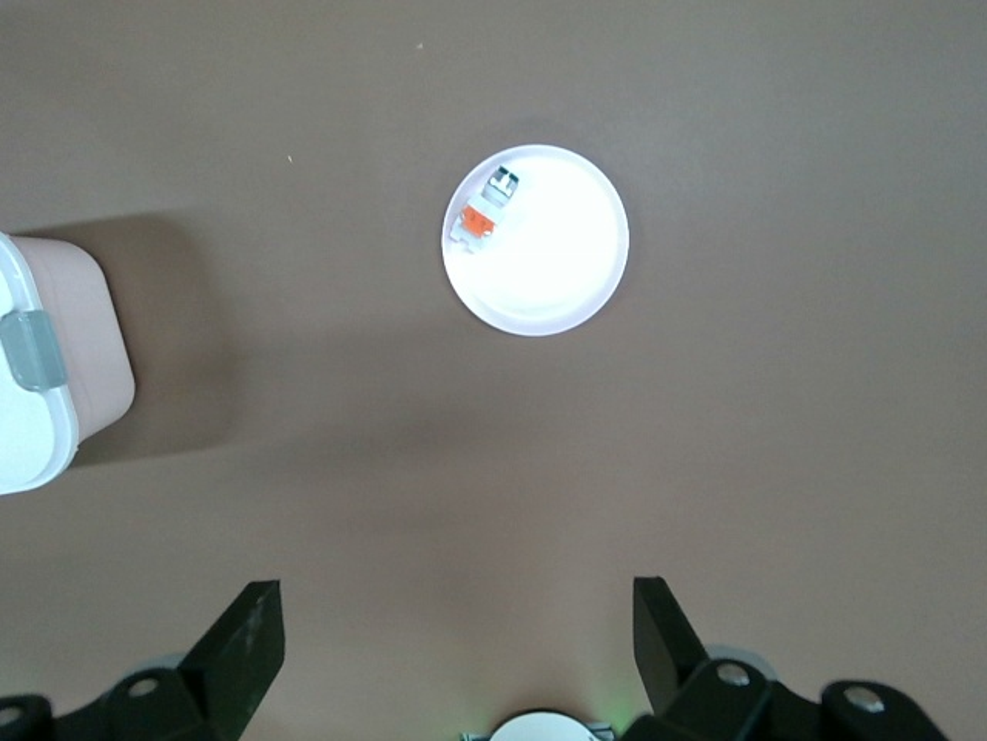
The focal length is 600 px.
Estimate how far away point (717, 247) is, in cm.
60.3
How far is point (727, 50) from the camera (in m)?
0.562
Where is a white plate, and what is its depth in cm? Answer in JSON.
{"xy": [546, 270], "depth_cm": 61.1}
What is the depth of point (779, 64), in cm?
56.4
